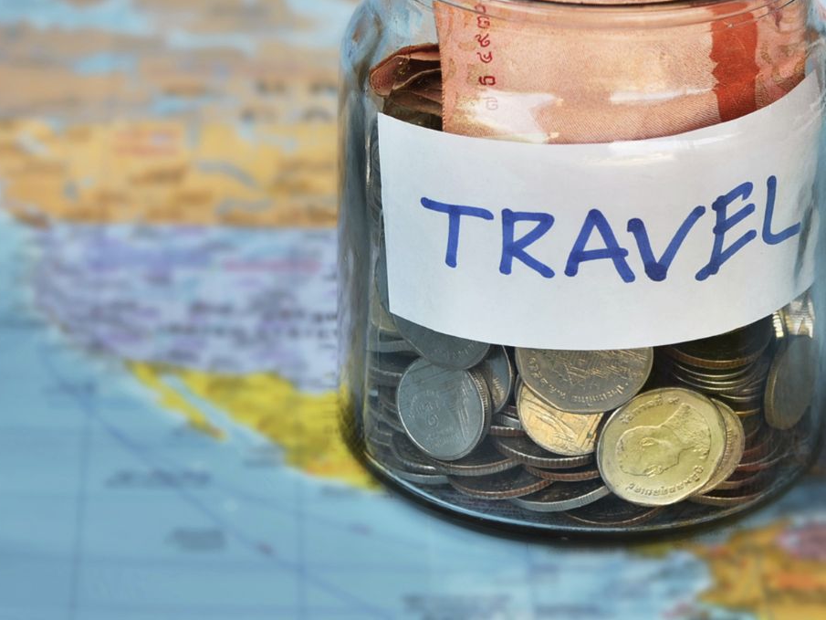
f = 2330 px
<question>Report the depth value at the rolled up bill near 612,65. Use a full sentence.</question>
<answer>The rolled up bill near 612,65 has a depth from the camera of 15.7 inches.</answer>
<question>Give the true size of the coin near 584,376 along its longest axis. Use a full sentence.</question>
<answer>The length of the coin near 584,376 is about 0.9 inches.</answer>
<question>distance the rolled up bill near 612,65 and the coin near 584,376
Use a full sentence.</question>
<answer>The rolled up bill near 612,65 and the coin near 584,376 sit about 2.2 inches from each other.</answer>
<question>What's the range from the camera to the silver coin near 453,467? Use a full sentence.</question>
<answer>The estimated depth of the silver coin near 453,467 from the camera is 16.8 inches.</answer>
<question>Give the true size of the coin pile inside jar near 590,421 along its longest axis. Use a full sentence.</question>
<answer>The actual length of the coin pile inside jar near 590,421 is close to 3.1 inches.</answer>
